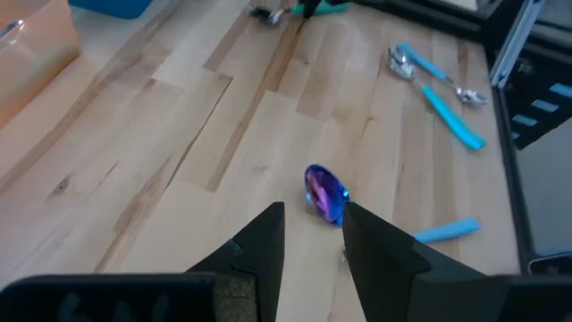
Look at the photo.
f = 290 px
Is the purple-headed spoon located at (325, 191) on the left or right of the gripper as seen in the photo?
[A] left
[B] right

[B] right

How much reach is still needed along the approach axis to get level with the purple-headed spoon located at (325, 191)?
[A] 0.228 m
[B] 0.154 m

[B] 0.154 m

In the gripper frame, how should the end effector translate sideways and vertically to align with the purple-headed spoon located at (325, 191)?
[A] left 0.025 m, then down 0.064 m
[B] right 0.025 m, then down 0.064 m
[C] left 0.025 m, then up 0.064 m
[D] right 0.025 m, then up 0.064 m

[B] right 0.025 m, then down 0.064 m

